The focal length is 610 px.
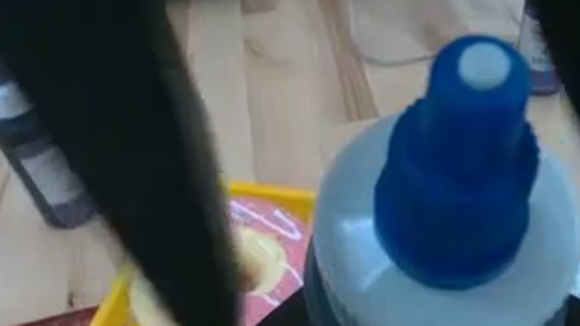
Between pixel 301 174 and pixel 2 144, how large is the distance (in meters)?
0.164

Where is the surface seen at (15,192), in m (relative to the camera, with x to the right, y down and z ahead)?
(-0.171, 0.019, 0.407)

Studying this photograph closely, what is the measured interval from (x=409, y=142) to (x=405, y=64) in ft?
1.383

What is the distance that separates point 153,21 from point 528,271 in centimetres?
3.9

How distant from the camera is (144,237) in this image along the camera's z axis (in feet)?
0.136

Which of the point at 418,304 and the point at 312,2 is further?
the point at 312,2

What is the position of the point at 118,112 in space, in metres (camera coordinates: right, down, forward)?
(-0.010, -0.003, 0.038)

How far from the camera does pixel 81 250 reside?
1.192 ft

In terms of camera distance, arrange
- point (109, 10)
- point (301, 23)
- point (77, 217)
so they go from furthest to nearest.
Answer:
point (301, 23) → point (77, 217) → point (109, 10)

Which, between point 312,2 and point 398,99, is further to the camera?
point 312,2

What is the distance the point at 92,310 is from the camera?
1.035 ft

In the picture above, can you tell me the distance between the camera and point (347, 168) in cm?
6.4

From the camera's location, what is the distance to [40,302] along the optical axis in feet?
1.117

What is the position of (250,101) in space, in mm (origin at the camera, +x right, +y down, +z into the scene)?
(-26, -44, 445)

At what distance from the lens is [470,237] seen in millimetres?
49

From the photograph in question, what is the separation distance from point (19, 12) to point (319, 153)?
1.186 feet

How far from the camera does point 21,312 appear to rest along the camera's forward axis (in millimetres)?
337

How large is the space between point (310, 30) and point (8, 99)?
255mm

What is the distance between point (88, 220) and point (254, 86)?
15.4 cm

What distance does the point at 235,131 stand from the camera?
16.63 inches

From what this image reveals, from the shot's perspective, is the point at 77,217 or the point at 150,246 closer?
the point at 150,246

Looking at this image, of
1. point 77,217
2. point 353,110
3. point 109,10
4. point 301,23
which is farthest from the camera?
point 301,23

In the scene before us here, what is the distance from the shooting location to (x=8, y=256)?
1.205ft
